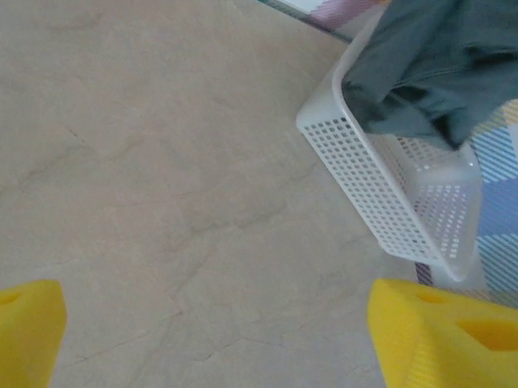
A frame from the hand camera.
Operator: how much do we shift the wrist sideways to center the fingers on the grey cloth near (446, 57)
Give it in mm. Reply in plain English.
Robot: 250 millimeters to the right to line up with the grey cloth near (446, 57).
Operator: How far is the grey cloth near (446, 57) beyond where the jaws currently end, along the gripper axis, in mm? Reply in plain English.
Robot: Approximately 344 millimeters.
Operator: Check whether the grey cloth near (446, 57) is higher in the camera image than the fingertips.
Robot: Yes.
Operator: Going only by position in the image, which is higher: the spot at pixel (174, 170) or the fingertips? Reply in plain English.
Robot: In the image, the spot at pixel (174, 170) appears higher than the fingertips.
